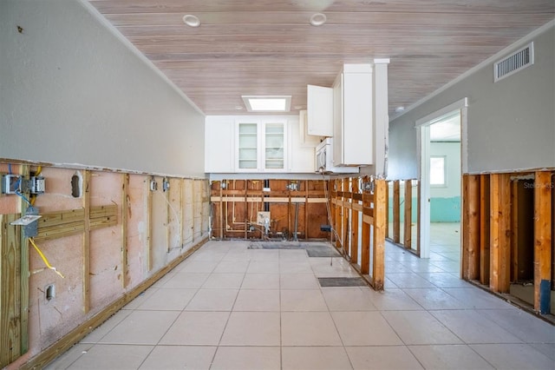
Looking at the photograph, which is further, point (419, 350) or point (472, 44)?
point (472, 44)

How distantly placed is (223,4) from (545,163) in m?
3.22

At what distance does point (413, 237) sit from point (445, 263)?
1157 millimetres

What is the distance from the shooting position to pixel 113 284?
7.73 ft

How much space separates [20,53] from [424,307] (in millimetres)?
3826

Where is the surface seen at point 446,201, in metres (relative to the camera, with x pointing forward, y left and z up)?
(8.04, -5.47, -0.52)

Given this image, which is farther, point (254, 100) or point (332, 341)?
point (254, 100)

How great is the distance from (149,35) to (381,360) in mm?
3420

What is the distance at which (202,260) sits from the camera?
4.06 m

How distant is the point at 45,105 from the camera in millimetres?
1668

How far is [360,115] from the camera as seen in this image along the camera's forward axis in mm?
3062

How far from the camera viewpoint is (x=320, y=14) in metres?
2.16

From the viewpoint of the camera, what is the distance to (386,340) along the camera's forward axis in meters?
1.96

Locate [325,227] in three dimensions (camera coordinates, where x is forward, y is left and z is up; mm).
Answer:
(4531, -880, -785)

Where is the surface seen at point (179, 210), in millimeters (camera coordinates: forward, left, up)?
(3920, 1543, -405)

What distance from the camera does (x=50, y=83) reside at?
5.61 ft

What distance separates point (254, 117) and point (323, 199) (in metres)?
2.31

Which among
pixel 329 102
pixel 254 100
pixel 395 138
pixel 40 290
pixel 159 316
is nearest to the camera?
pixel 40 290

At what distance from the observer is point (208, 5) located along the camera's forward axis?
207 cm

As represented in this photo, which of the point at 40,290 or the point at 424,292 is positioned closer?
the point at 40,290

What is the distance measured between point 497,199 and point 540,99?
1.08 m

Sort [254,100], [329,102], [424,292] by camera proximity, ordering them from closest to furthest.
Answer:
[424,292] < [329,102] < [254,100]

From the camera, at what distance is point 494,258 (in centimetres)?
283
